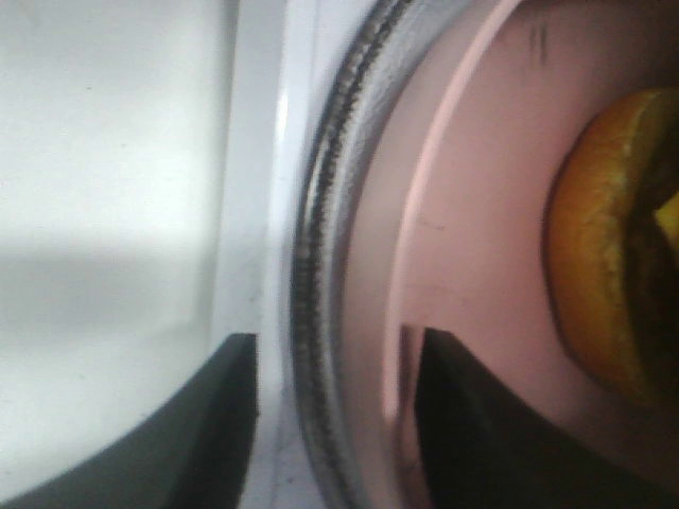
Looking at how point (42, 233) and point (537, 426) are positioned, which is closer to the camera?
point (537, 426)

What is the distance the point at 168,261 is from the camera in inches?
6.24

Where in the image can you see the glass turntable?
(317, 265)

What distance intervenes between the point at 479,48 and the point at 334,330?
68 millimetres

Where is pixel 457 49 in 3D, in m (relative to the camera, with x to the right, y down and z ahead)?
(0.024, -0.038, 0.108)

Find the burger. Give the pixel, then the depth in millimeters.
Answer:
(606,265), 151 millimeters

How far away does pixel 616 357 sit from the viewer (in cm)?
15.6

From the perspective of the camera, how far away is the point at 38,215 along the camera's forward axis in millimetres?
139

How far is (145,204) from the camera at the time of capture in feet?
0.50

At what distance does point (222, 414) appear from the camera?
86 millimetres

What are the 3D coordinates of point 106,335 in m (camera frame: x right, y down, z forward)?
(-0.066, 0.029, 0.152)

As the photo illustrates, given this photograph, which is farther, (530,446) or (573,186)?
(573,186)

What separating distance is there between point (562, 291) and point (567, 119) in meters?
0.05

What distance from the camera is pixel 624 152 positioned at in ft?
0.49

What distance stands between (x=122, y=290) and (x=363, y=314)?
0.08m

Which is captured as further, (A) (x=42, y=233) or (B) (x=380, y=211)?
(A) (x=42, y=233)

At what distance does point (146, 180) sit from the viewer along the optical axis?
15.3 cm

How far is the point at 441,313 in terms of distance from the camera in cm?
14.5

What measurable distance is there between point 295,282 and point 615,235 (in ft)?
0.30

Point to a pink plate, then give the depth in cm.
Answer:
[477,213], 15.1 cm
